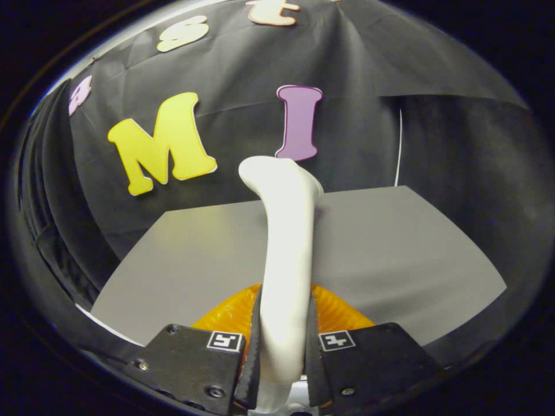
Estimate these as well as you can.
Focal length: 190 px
- depth reading for the point at (196, 259): 217 millimetres
- camera depth of the grey bench at (402, 249): 174 millimetres
- the point at (224, 80) depth value: 406 millimetres
- depth at the point at (415, 127): 363 millimetres
- the point at (259, 229) distance to camera: 262 millimetres
